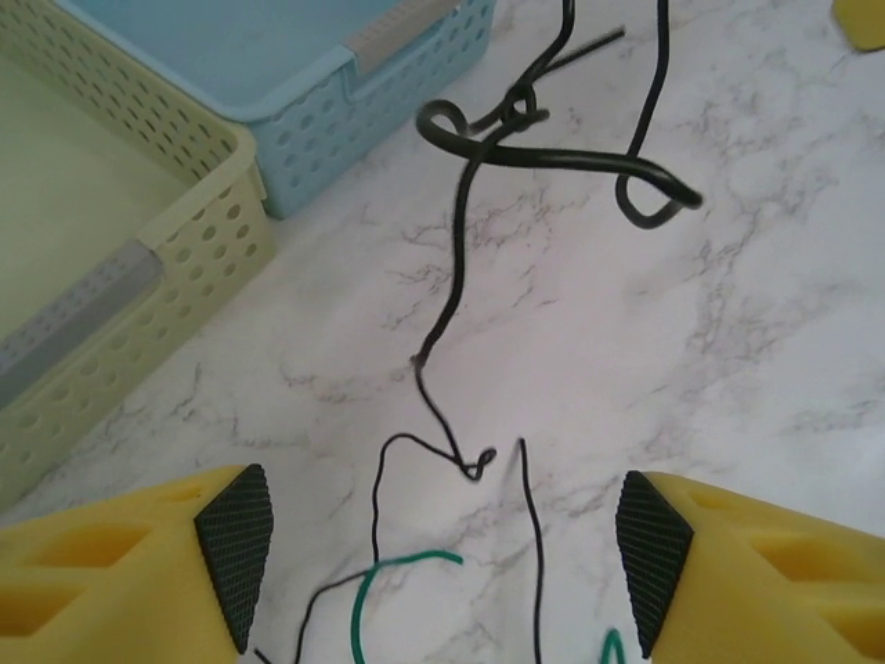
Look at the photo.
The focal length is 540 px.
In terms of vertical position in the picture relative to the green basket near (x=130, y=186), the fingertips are further down.
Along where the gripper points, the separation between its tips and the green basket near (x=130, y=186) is 23.8 cm.
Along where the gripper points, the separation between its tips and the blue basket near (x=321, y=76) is 19.3 cm.
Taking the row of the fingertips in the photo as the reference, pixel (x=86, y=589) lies below it.
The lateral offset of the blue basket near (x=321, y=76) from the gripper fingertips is 5.8 cm to the left.
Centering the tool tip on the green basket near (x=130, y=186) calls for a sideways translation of 18.4 cm to the left.
